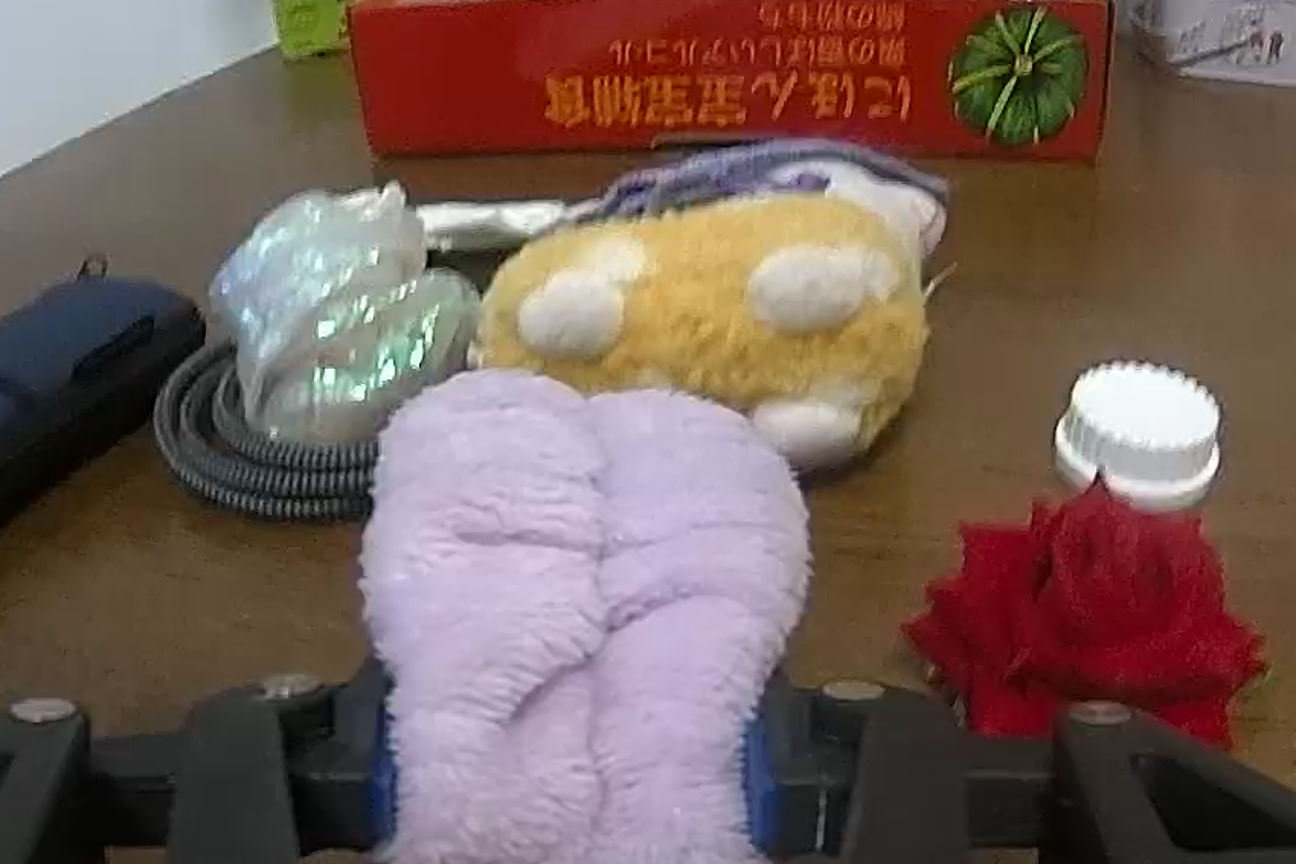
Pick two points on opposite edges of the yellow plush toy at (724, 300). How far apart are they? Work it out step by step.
Real size ≈ 8.9 cm
Edge pixels: (540, 240), (920, 365)
Size in the image = √((920 − 540)² + (365 − 240)²) = 400 px
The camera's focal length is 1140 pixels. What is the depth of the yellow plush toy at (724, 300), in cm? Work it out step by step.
Depth = focal length × real size ÷ size in the image = 1140 × 8.9 ÷ 400 = 25.4 cm
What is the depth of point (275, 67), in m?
0.73
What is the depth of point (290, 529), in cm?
25.7
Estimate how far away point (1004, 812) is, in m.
0.09
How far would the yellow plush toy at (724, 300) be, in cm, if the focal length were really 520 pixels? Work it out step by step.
Depth = focal length × real size ÷ size in the image = 520 × 8.9 ÷ 400 = 11.6 cm
